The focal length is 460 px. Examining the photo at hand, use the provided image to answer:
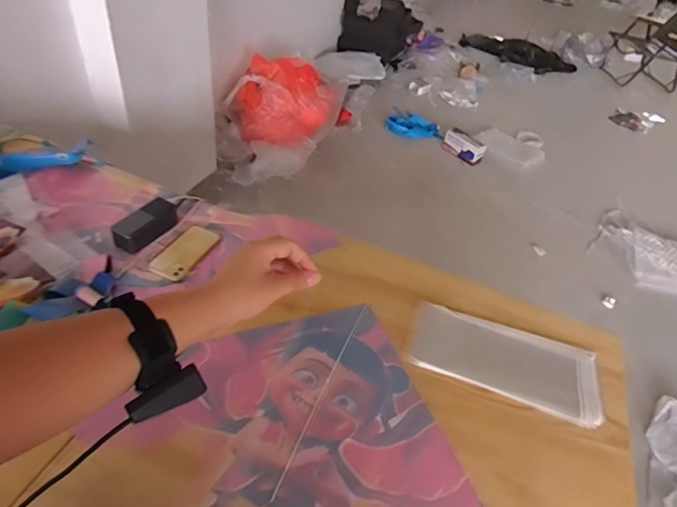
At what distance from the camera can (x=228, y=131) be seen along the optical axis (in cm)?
207.7

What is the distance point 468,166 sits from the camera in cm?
230.6

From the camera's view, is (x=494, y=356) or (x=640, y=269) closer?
(x=494, y=356)

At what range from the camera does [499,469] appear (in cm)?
68.5

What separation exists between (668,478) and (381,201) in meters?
1.361

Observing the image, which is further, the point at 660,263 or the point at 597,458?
the point at 660,263

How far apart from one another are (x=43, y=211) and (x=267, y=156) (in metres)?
1.217

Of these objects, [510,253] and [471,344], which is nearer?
[471,344]

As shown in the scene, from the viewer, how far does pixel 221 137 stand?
6.841ft

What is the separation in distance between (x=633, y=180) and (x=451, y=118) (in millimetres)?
1023

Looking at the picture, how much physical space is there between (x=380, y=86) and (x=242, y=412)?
2.427 m

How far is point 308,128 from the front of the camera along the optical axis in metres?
2.047

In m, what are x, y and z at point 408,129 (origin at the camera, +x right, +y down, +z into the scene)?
(0.370, -0.657, 2.448)

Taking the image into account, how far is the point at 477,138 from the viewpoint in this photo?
2416 millimetres

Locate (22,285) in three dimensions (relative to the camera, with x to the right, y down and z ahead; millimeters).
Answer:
(-543, 54, 795)

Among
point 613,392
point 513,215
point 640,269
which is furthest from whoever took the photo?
point 513,215

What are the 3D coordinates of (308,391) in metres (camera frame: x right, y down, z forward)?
(-0.049, 0.223, 0.749)

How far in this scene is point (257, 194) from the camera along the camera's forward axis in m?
1.976

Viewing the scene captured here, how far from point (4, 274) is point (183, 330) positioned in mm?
539

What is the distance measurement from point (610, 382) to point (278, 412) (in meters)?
0.593

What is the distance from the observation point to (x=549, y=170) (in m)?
2.298

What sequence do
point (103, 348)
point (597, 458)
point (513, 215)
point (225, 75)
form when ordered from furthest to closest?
1. point (225, 75)
2. point (513, 215)
3. point (597, 458)
4. point (103, 348)

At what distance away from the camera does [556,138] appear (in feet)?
8.492
